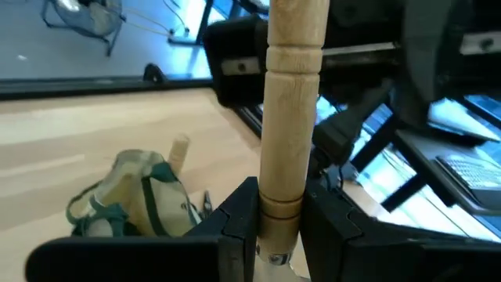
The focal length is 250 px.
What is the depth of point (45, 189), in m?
0.348
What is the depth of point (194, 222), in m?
0.286
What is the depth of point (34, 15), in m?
2.130
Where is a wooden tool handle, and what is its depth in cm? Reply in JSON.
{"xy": [298, 16], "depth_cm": 6.4}
